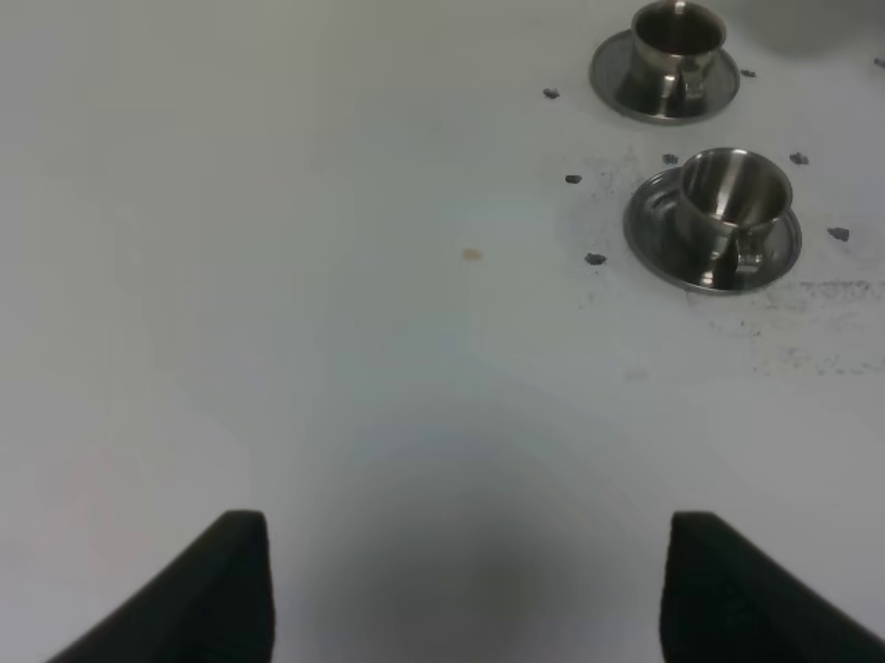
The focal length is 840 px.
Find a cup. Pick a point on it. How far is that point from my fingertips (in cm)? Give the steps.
Where the fingertips would meet: pixel (473, 541), depth ≈ 12.4 cm
Cup: pixel (736, 194), depth ≈ 46.1 cm
Ahead = object depth - fingertip depth = 46.1 - 12.4 = 33.7 cm
Right of the fingertips ≈ 15.3 cm
Down from the fingertips ≈ -10.8 cm
Straight-line distance = sqrt(ahead^2 + right^2 + down^2) = sqrt(33.7^2 + 15.3^2 + (-10.8)^2) = 38.6 cm
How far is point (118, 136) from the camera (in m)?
0.520
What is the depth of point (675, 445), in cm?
40.4
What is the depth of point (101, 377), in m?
0.423
